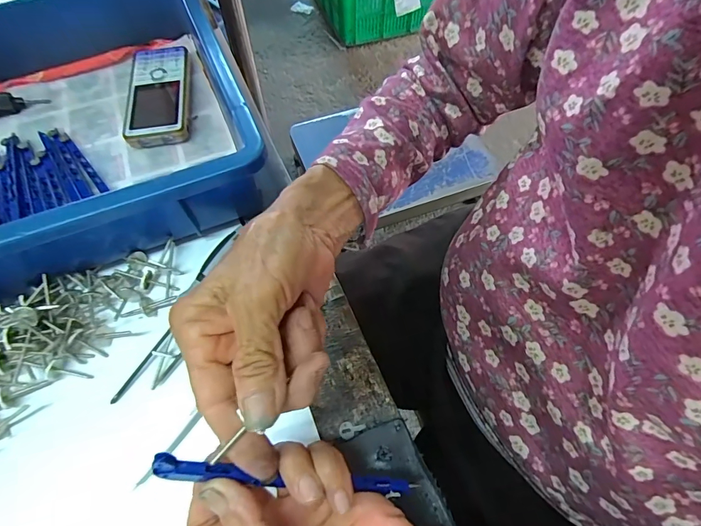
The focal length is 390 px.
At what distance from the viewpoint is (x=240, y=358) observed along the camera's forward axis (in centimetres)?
16.7

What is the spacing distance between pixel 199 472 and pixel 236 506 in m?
0.022

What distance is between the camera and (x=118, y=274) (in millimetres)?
294

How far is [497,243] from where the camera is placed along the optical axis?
0.819 ft

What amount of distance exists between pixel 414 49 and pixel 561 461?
5.838ft

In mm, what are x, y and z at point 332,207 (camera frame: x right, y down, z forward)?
(-10, -32, 220)

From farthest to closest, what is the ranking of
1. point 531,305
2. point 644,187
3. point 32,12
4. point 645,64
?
1. point 32,12
2. point 531,305
3. point 644,187
4. point 645,64

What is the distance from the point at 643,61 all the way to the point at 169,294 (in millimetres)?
313

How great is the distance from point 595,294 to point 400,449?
0.466 feet

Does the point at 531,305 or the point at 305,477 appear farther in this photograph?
the point at 531,305

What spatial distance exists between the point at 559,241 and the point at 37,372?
1.134ft

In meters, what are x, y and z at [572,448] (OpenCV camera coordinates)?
(0.129, 0.108, 0.224)

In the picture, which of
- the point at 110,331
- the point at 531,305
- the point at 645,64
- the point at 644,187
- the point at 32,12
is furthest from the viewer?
the point at 32,12

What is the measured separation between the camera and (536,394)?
9.51 inches

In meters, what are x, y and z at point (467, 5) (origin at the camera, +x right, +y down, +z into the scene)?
(0.076, -0.166, 0.249)

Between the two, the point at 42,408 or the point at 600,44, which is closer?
the point at 600,44

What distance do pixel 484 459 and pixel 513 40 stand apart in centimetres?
36.4

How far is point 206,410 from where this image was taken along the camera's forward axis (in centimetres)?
17.2

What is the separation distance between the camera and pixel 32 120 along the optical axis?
38.8cm

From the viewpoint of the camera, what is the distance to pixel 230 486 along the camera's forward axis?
16.5 centimetres

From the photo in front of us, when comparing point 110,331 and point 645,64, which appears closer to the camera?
point 645,64

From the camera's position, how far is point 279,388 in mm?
166

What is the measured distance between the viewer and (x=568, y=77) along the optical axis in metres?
0.183
